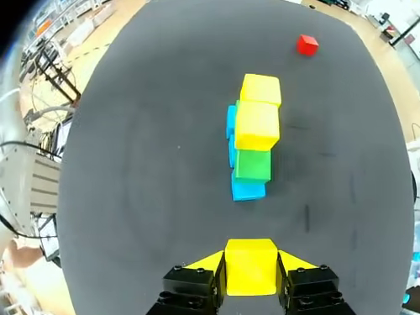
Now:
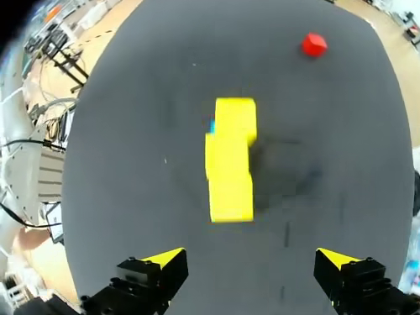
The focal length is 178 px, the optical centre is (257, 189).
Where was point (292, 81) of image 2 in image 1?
[293, 79]
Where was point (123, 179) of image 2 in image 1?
[130, 173]
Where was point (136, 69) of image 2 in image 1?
[141, 67]
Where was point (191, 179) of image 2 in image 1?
[205, 168]
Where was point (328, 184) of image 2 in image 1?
[336, 169]
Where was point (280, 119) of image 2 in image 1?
[287, 111]
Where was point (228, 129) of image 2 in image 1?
[258, 102]
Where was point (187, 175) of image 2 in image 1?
[201, 165]
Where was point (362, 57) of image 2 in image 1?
[350, 57]
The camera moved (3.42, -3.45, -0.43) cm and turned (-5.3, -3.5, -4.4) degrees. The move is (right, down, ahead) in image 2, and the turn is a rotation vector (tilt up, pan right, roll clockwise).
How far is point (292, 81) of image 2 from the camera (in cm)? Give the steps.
Same point in image 1: (293, 79)
Lens distortion: too large to triangulate
Estimated depth ≈ 22.4 cm
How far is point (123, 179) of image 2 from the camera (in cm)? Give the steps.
Same point in image 1: (130, 173)
Lens distortion: too large to triangulate
Estimated depth ≈ 18.6 cm
